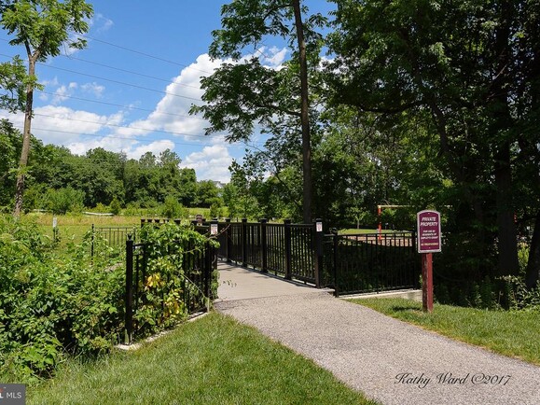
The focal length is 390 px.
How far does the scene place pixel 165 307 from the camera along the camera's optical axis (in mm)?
5323

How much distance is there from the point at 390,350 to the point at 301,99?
30.0 feet

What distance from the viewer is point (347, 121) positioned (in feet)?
47.7

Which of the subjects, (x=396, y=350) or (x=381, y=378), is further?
(x=396, y=350)

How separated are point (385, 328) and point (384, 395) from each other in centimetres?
202

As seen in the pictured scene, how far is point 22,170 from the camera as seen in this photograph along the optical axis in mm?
13397

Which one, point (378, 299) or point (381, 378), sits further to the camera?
point (378, 299)

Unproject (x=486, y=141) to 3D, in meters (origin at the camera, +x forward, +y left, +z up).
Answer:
(9.30, -5.04, 1.42)

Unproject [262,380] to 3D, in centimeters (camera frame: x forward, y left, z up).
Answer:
(362, 7, -163)

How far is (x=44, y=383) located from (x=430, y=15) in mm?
10457

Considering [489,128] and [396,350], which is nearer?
[396,350]

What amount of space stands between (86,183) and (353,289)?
77.6m

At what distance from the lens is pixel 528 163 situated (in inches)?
366

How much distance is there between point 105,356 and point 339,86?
10.3 meters

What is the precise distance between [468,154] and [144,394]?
9520 mm

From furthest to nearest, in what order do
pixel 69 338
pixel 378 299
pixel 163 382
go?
pixel 378 299
pixel 69 338
pixel 163 382

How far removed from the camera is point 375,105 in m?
12.4

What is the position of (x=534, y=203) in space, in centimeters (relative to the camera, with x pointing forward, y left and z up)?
(935, -620, -3)

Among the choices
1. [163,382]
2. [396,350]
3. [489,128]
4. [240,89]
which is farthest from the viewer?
[240,89]

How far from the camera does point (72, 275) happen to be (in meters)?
5.34

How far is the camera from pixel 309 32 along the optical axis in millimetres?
13197

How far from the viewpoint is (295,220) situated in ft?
48.7

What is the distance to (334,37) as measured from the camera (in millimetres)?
12029
